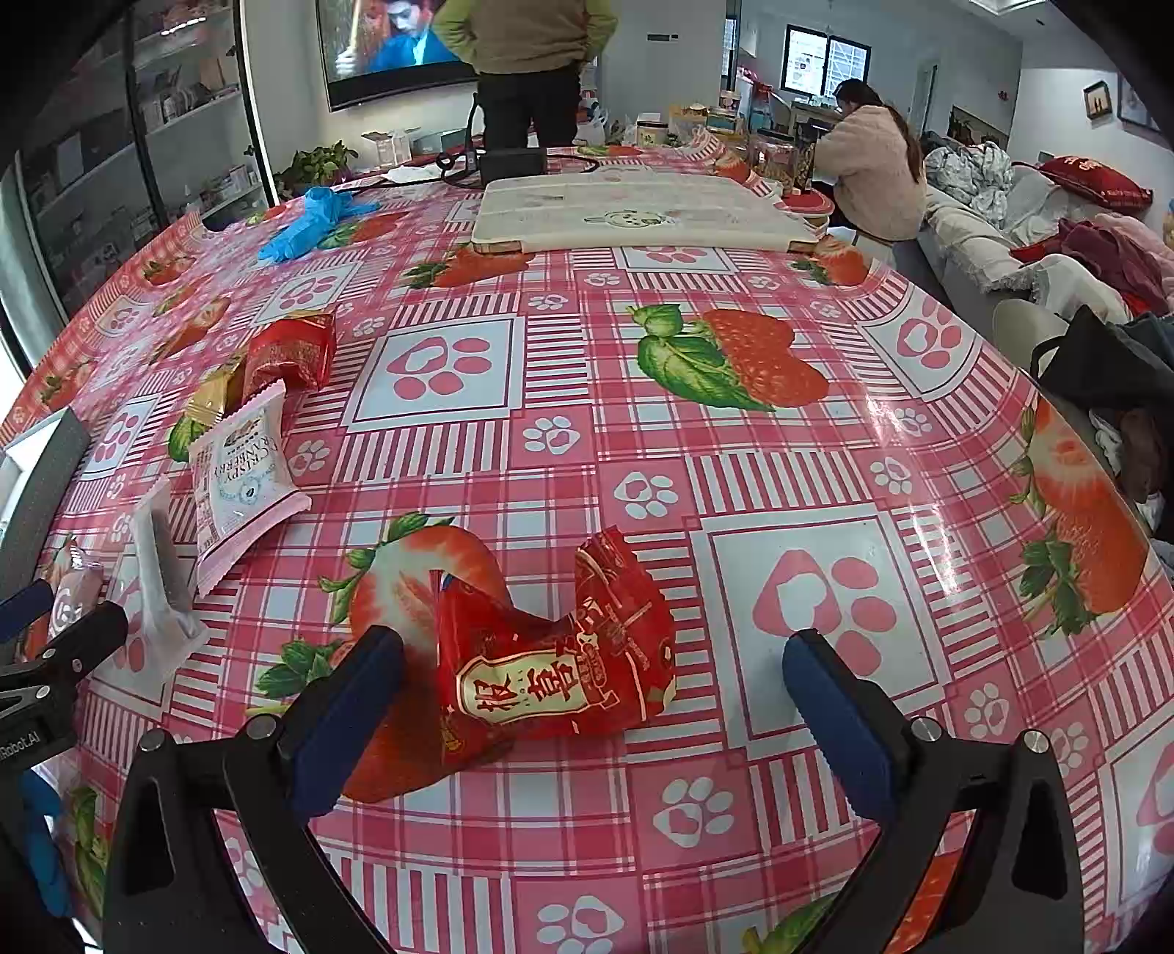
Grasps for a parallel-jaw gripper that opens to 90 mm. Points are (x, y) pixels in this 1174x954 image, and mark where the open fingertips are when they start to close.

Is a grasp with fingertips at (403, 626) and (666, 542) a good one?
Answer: Yes

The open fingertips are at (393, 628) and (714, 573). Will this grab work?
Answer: Yes

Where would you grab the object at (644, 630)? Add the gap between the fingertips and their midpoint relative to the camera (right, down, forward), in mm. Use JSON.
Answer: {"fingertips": [[420, 688], [686, 606]], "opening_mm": 70, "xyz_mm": [-9, 36, 106]}

